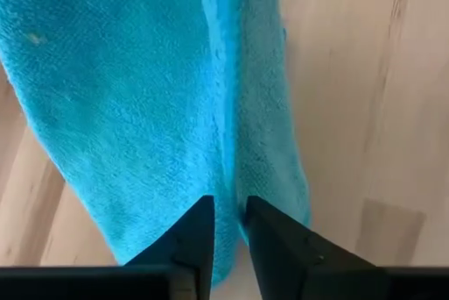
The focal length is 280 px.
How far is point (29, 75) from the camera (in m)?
0.136
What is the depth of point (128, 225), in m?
0.158
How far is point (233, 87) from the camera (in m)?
0.118
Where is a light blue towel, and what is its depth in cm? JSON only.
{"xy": [147, 77], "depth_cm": 14.5}
